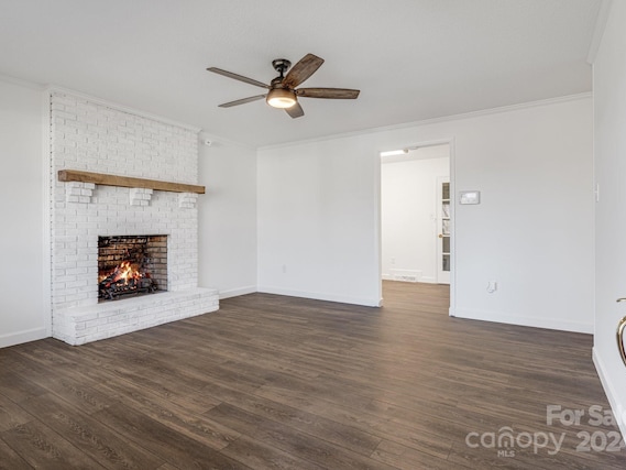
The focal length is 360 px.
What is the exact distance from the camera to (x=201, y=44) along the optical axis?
2.85 meters

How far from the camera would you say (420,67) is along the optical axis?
328cm

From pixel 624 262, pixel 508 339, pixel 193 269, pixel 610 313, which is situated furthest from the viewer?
pixel 193 269

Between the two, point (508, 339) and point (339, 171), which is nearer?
point (508, 339)

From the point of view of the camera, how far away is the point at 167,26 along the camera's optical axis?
8.55 ft

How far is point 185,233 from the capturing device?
200 inches

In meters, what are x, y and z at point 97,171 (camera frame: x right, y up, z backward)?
(-2.46, 0.73, -4.10)

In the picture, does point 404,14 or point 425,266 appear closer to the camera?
point 404,14

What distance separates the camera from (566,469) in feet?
5.75

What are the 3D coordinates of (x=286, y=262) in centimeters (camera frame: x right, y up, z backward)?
(-45, -47, -621)

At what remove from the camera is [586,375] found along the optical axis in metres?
2.80

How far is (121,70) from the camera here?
332 centimetres

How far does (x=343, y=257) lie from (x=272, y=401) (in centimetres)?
335

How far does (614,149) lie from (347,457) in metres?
2.38

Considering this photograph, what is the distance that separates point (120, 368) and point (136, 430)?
1.07 metres

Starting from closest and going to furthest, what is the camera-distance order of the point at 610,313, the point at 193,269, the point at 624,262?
the point at 624,262 → the point at 610,313 → the point at 193,269

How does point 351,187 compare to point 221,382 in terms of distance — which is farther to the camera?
point 351,187

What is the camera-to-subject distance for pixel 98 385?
2.63m

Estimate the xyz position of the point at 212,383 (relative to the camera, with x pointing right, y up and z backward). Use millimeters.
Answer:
(-744, -1102, -2681)

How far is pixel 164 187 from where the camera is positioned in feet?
15.0

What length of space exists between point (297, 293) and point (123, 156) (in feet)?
10.7

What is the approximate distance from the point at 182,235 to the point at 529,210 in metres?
4.42

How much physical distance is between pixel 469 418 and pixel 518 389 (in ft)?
2.14
